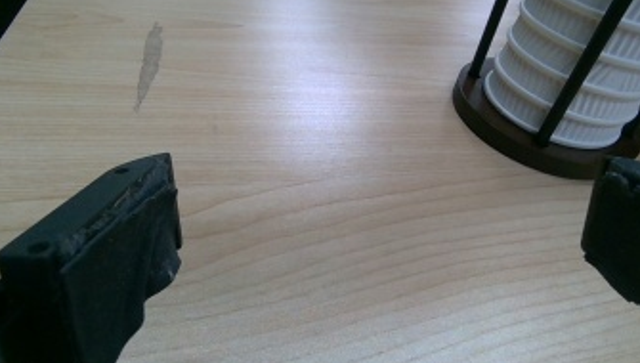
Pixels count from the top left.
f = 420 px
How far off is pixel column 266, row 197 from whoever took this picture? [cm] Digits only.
17.0
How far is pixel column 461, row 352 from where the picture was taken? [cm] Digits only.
13.4
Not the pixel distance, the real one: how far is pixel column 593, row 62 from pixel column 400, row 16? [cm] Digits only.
18.5
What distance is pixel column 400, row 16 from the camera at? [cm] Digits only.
33.0
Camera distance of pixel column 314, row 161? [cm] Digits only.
18.9
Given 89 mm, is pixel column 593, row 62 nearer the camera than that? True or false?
False
